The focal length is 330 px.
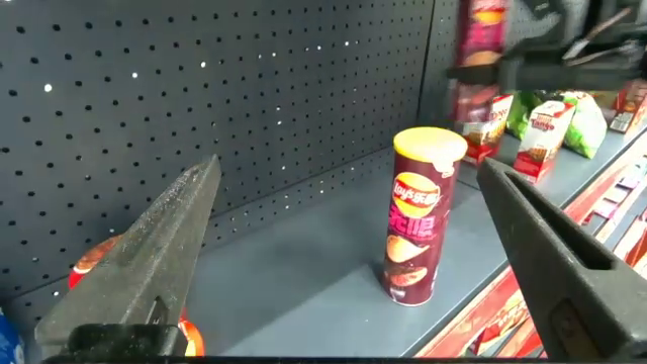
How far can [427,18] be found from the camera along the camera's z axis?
0.645 meters

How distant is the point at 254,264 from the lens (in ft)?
1.597

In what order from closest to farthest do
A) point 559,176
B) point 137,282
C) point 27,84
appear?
point 137,282, point 27,84, point 559,176

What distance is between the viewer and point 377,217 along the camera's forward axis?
0.565 metres

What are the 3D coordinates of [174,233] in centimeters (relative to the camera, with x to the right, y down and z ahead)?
(-3.9, 1.2, 8.6)

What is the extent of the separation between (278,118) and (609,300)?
0.492 meters

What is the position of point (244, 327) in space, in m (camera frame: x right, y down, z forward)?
(-0.097, 0.171, 0.401)

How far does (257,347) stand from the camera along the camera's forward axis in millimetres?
378

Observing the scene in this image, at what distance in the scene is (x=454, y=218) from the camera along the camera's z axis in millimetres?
565

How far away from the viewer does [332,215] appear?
1.870 ft

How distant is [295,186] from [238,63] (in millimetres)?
228

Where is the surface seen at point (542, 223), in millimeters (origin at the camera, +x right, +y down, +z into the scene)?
(63, 11, 93)

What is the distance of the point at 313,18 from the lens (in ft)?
1.639

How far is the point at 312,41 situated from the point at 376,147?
26.5 centimetres

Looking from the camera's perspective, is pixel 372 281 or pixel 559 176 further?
pixel 559 176

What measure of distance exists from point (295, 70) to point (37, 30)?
12.18 inches

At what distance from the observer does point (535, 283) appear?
0.093m

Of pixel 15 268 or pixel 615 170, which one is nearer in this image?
pixel 15 268

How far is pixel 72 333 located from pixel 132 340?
0.011m

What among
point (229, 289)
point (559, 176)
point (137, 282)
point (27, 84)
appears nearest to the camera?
point (137, 282)

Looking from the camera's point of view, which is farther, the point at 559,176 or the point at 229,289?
the point at 559,176

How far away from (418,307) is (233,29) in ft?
1.418

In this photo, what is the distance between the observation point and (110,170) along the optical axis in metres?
0.405
